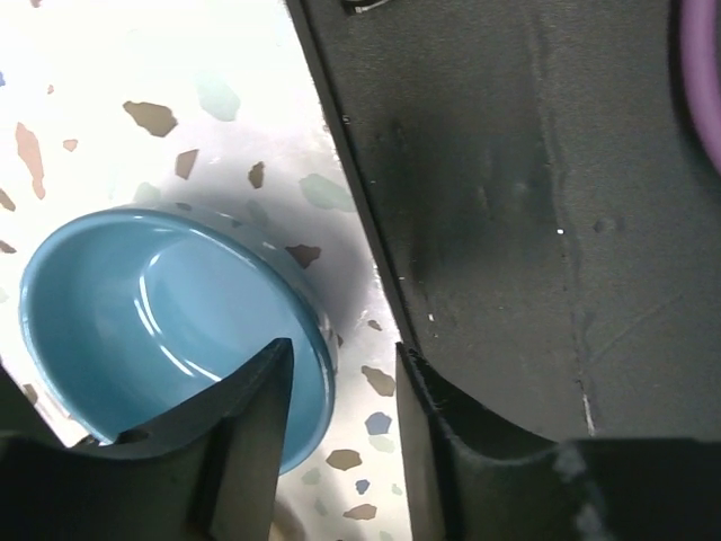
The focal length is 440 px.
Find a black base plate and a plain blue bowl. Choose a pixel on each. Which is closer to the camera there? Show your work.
Black base plate: at (530, 213), depth: about 14.7 cm
Plain blue bowl: at (135, 304), depth: about 19.1 cm
Compare the depths: 14.7 < 19.1
Closer to the camera: black base plate
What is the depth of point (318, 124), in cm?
15.1
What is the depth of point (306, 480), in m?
0.235
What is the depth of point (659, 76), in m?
0.123
